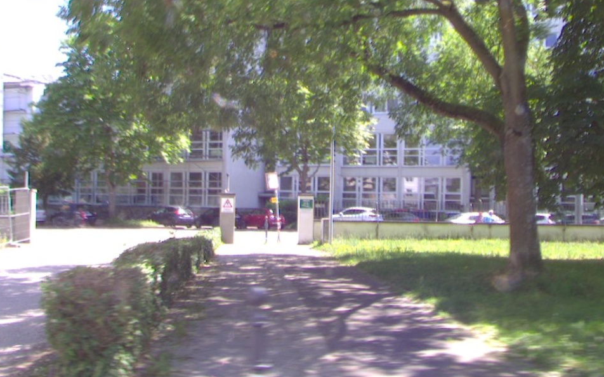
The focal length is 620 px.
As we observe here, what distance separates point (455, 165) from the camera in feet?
175

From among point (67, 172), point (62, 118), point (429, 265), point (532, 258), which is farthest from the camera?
point (67, 172)

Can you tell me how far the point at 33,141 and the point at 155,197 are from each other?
33.9 feet

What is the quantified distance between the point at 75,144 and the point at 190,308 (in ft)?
114

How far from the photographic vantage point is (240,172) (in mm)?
53347

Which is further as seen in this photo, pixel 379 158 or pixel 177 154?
pixel 379 158

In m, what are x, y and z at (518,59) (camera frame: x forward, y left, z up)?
(10.80, -3.70, 2.11)

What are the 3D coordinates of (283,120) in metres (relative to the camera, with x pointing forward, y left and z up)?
(18.55, 0.54, 1.93)

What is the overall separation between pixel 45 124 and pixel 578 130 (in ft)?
108

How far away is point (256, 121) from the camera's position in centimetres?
1621

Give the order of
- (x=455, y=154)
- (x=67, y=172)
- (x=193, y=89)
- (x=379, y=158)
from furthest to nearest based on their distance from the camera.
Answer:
(x=379, y=158) > (x=455, y=154) > (x=67, y=172) > (x=193, y=89)

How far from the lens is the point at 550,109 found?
15162 millimetres

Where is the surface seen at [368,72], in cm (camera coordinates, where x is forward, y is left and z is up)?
(1309, -139, 232)

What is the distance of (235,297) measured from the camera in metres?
8.87

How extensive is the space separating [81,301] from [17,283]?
28.4 feet

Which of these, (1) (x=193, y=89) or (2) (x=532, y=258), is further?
(1) (x=193, y=89)

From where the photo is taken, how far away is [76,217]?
3922 cm

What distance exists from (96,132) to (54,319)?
34005mm

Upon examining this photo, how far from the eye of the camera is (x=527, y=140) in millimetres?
10788

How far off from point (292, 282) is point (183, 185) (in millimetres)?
42864

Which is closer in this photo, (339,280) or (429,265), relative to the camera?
(339,280)

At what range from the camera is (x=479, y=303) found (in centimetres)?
846

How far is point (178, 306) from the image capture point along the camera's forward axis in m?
8.02
